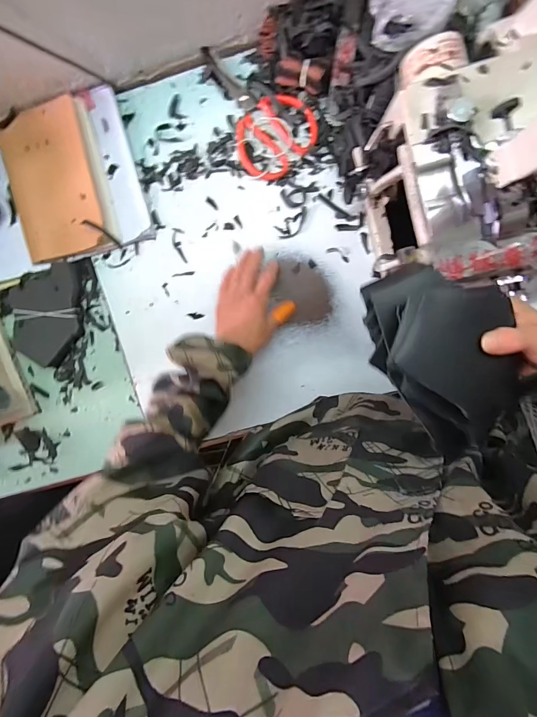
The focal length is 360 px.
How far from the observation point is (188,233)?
539mm

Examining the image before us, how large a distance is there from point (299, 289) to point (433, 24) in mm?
335

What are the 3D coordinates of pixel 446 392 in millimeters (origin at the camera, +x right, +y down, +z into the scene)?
(147, 28, 292)

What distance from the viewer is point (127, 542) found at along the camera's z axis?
0.861 feet

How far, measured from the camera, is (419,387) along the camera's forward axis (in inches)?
11.69

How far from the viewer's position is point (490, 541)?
223mm

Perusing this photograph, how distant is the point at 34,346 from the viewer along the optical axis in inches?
21.63

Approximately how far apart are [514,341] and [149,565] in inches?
13.21

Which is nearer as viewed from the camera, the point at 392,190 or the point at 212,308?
the point at 392,190

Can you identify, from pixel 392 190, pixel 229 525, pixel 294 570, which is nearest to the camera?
pixel 294 570

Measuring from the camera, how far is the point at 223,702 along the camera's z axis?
177 mm

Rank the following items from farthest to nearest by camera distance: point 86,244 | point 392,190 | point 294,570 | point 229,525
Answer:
point 86,244, point 392,190, point 229,525, point 294,570

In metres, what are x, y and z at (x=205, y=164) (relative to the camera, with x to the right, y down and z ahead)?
(-0.092, -0.285, 0.524)

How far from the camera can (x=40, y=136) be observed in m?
0.509

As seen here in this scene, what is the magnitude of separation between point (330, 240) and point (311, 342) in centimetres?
15.4

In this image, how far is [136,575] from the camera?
9.86 inches

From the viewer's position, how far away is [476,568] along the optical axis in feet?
0.689

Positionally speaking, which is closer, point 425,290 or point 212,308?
point 425,290

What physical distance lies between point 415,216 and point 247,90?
30.4cm

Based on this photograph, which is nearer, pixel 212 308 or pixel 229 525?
pixel 229 525

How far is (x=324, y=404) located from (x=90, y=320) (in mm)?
386

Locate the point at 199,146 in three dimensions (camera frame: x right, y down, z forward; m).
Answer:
(-0.100, -0.309, 0.520)

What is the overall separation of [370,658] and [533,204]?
0.431 metres
